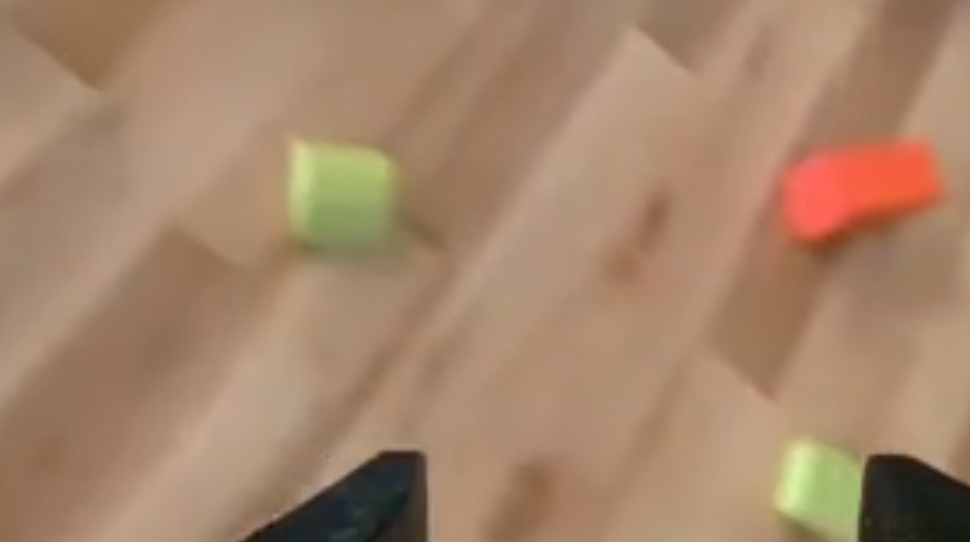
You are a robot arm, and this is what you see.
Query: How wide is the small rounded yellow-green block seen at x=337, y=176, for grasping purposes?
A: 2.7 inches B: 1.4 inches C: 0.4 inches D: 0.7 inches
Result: B
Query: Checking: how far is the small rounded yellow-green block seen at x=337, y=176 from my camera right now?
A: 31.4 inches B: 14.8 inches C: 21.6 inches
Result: B
